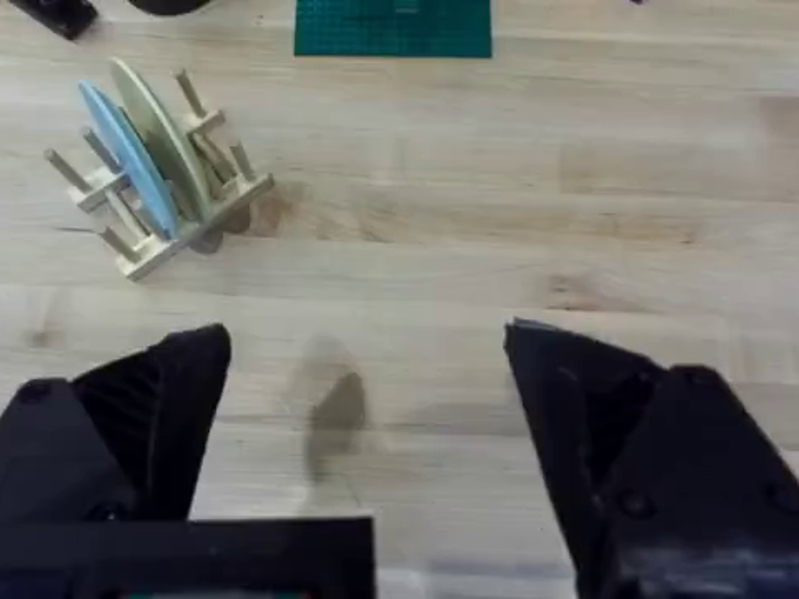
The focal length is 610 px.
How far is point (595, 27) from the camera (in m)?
0.497
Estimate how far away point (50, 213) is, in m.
0.462
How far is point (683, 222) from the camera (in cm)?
45.4
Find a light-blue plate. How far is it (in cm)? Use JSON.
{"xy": [120, 138], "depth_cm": 34.8}
